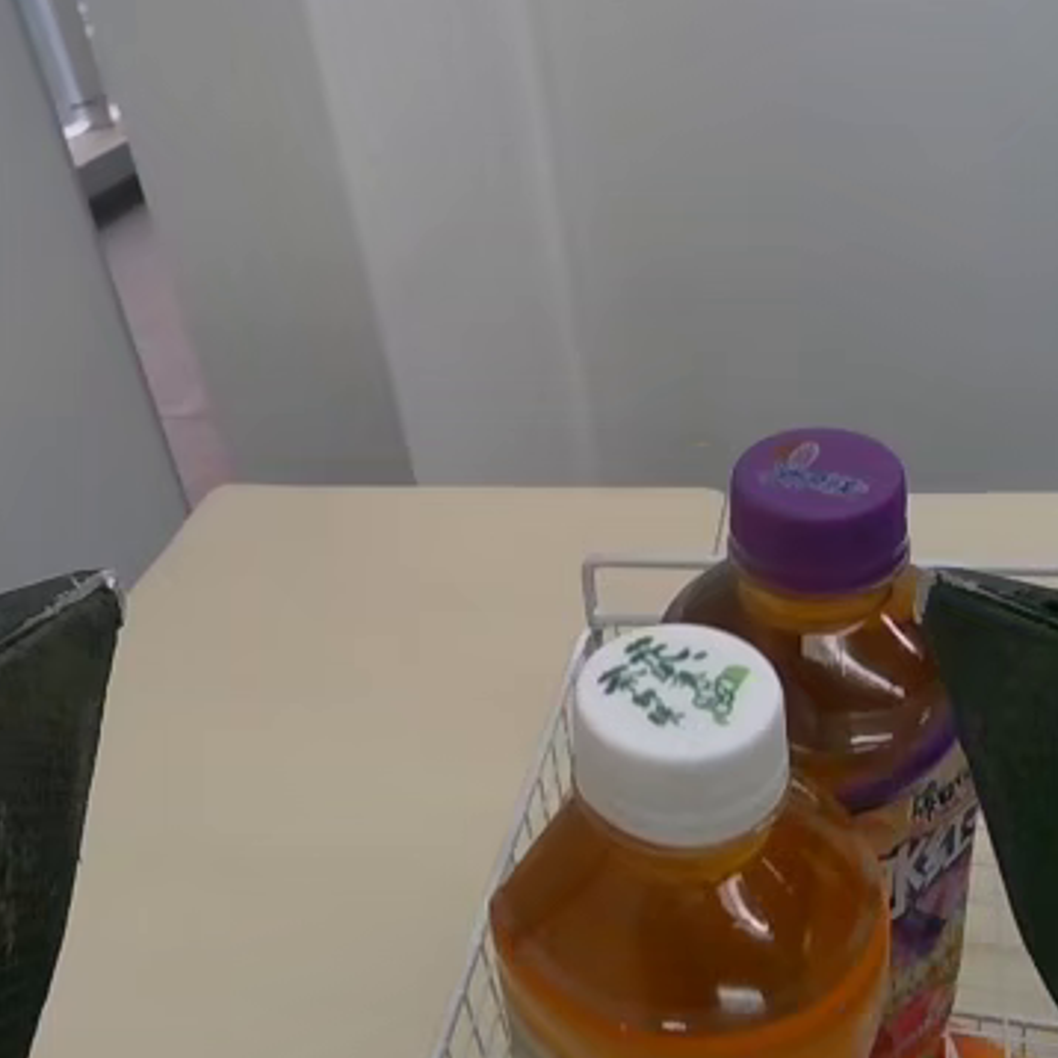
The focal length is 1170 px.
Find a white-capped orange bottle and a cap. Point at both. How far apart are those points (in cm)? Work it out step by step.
White-capped orange bottle: pixel (693, 920), depth ≈ 16.5 cm
Cap: pixel (678, 731), depth ≈ 16.1 cm
Gap across the image ≈ 2.8 cm
Depth gap = 16.5 − 16.1 = 0.4 cm
Straight-line distance = √(gap across the image² + depth gap²) = √(2.8² + 0.4²) = 2.8 cm
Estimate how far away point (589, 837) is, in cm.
17.8
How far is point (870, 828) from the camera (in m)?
0.198
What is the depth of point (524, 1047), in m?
0.183
